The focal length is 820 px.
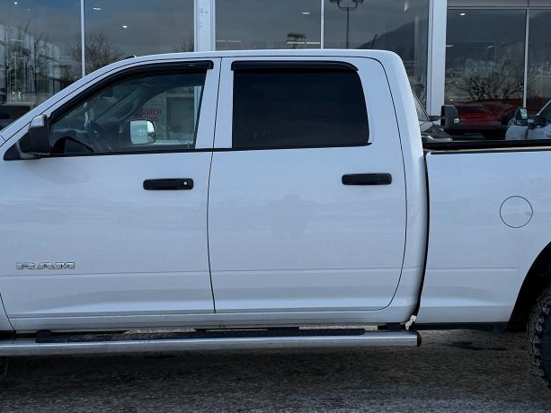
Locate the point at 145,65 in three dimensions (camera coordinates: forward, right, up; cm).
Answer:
(460, -73, 80)

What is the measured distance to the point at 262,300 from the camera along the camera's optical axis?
14.8 feet

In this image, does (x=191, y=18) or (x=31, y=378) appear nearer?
(x=31, y=378)

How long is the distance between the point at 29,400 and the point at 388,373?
2.23 m

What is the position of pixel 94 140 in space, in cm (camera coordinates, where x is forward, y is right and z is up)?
(451, -99, 37)

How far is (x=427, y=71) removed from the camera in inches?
605

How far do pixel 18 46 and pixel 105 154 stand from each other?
38.3ft

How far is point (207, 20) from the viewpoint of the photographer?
591 inches

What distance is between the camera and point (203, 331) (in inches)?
181

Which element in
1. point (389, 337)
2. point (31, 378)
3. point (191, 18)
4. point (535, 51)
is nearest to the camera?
point (389, 337)

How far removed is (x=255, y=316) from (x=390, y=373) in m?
1.28

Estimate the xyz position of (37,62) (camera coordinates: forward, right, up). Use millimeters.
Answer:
(15241, -4441, 2699)

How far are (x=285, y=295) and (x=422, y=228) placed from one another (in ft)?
2.72

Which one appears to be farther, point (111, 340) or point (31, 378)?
point (31, 378)

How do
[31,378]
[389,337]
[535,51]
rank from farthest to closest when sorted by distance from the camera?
[535,51] > [31,378] > [389,337]

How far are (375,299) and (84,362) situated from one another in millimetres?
2233

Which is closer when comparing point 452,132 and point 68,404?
point 68,404

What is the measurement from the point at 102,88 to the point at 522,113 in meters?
10.0

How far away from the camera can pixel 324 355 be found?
576 cm

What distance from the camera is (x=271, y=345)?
443cm

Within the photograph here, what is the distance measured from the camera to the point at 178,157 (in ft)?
14.5

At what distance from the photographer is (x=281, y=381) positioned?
5184 millimetres

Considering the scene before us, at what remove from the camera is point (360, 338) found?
14.5 ft
